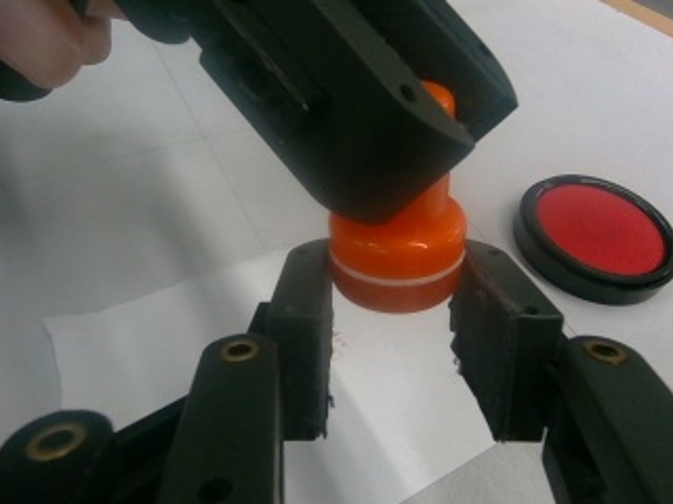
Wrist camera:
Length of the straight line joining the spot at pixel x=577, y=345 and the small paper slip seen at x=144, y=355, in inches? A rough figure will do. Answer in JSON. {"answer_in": 5}
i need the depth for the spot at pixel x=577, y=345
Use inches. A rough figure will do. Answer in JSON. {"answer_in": 3}
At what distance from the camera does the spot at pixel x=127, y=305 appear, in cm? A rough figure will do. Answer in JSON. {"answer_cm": 17}
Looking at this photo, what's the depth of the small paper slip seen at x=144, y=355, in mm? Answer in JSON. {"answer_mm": 159}
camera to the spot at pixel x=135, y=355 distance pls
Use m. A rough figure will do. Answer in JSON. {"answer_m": 0.16}
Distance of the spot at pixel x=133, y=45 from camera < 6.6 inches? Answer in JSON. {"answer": false}
